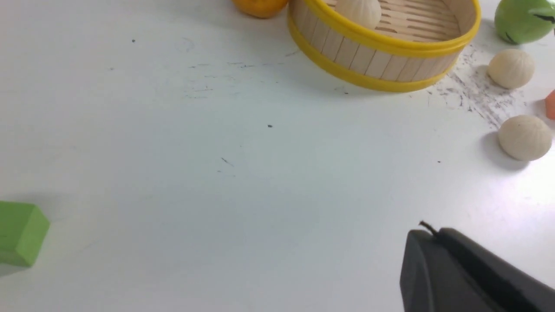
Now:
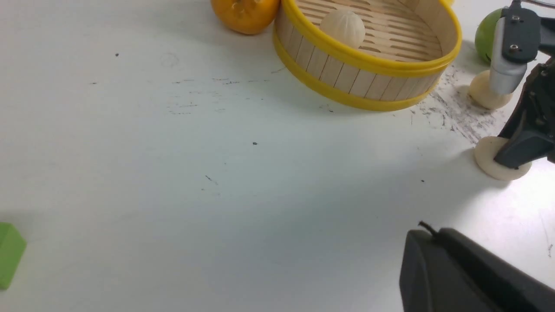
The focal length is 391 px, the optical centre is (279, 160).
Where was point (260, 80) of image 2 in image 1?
[275, 63]
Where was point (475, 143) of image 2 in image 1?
[493, 123]
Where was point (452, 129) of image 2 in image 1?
[469, 109]
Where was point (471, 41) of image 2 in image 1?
[491, 20]
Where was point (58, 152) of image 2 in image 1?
[79, 136]
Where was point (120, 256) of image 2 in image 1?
[140, 236]
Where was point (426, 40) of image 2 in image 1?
[443, 19]
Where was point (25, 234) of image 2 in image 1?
[49, 215]
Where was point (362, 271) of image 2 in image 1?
[377, 252]
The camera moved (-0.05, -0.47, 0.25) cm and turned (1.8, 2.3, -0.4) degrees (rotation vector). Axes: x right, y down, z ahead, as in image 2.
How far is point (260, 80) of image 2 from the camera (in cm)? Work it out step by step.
Match in image 1: (275, 63)
Lens distortion: small
Corrected for the turn = (275, 63) rotated by (-1.8, -2.3, 0.4) degrees = (260, 76)
Parallax in y = 76 - 80 = -4 px, too small to triangulate
Depth ~ 44.1 cm
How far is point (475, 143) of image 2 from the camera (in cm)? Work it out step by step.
Match in image 1: (493, 123)
Lens distortion: small
Corrected for the turn = (493, 123) rotated by (-1.8, -2.3, 0.4) degrees = (473, 137)
Parallax in y = 137 - 143 = -6 px, too small to triangulate
Depth ~ 45.5 cm
